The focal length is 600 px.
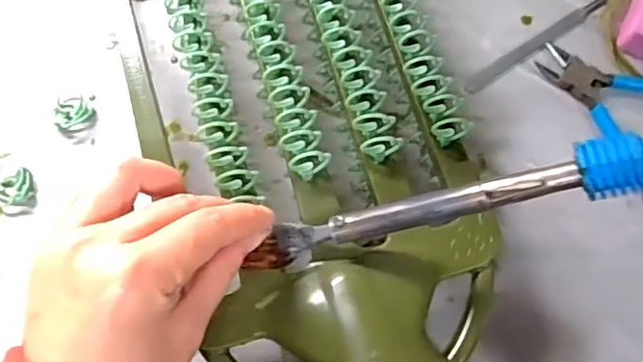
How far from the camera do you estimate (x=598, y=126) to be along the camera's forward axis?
15.76 inches

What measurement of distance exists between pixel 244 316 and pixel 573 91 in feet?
0.860

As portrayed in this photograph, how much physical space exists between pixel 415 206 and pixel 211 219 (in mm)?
98

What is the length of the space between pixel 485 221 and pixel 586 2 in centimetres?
20.2

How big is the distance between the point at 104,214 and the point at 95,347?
0.188 ft

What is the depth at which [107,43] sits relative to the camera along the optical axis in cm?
40.1

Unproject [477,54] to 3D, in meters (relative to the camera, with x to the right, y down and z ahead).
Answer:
(0.108, -0.089, 0.416)

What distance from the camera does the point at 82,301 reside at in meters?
0.232

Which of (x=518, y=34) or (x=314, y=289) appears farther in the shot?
(x=518, y=34)

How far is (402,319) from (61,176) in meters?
0.230

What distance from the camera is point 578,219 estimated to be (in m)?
0.375

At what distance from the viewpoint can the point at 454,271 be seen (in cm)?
32.7

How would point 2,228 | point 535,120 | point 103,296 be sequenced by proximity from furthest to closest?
point 535,120
point 2,228
point 103,296

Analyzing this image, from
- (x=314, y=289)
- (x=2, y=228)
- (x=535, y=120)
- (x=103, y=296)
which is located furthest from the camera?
(x=535, y=120)

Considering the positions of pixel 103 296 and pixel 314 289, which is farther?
pixel 314 289

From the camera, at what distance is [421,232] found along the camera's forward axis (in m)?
0.333

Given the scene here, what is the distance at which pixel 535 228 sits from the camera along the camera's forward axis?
38.5 centimetres

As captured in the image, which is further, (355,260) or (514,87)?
(514,87)

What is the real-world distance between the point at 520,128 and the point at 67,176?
0.299 metres

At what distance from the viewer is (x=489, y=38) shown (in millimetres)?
419

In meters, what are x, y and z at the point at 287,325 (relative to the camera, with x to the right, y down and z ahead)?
(-0.018, 0.073, 0.310)

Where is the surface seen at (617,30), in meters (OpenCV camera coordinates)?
(0.205, -0.105, 0.419)

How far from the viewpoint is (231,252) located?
11.28 inches
